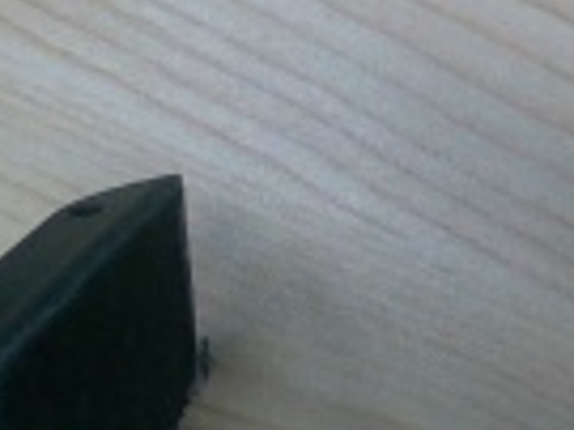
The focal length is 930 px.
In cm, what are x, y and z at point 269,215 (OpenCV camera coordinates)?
(-0.2, 0.0, 11.4)

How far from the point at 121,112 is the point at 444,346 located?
5.2 centimetres

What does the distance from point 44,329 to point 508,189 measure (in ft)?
0.19

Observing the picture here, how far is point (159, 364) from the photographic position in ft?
0.29

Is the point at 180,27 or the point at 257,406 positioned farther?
the point at 180,27

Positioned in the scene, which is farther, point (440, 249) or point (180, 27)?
point (180, 27)

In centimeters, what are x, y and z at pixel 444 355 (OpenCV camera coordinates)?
(1.8, 1.6, 10.2)

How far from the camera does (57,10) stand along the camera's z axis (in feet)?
0.44

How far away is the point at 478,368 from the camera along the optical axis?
0.10m

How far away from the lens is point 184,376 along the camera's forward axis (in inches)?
4.16

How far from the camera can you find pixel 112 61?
5.03 inches

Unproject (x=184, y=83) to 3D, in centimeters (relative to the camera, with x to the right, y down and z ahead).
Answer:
(-1.3, -1.7, 12.5)

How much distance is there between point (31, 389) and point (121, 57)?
0.07 meters

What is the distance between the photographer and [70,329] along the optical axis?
0.245 feet

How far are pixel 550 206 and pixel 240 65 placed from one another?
0.04m

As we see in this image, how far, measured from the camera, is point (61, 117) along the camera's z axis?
12.5cm

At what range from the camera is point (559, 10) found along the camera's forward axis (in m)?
0.12

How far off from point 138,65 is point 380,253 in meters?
0.04

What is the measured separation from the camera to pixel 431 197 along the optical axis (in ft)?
0.36
